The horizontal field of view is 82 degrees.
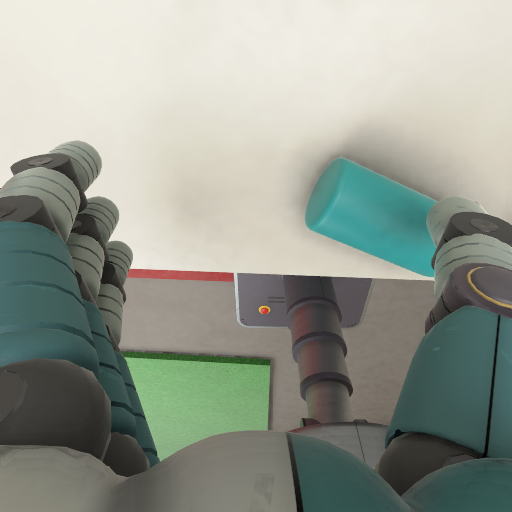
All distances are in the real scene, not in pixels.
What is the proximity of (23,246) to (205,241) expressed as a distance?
247mm

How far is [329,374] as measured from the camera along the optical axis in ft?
2.262

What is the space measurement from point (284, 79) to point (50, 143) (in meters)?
0.223

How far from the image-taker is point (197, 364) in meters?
1.896

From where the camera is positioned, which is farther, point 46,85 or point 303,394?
point 303,394

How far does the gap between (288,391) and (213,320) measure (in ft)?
2.825

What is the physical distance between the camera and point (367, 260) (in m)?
0.334

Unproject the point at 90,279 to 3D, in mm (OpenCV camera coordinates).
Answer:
(-80, 11, 143)

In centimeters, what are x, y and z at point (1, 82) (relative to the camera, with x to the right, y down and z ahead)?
(-21.5, -14.7, 25.0)

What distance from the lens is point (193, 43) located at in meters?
0.225

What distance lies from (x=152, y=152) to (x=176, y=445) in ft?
10.054

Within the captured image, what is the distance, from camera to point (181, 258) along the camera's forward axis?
35.0 centimetres

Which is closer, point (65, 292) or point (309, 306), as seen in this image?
point (65, 292)

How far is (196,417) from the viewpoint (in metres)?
2.326

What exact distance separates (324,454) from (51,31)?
0.319 metres

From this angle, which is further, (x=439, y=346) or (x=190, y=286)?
(x=190, y=286)

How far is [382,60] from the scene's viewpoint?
224 millimetres

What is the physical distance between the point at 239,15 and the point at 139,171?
0.156 m

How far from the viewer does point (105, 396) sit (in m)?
0.065

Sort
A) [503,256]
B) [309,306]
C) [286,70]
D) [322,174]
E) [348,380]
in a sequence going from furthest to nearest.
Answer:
[309,306] → [348,380] → [322,174] → [286,70] → [503,256]

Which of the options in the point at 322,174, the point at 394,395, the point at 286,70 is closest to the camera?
the point at 286,70

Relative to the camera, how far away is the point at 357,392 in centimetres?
206.4

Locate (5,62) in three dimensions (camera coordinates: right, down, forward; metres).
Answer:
(-0.204, -0.158, 0.241)
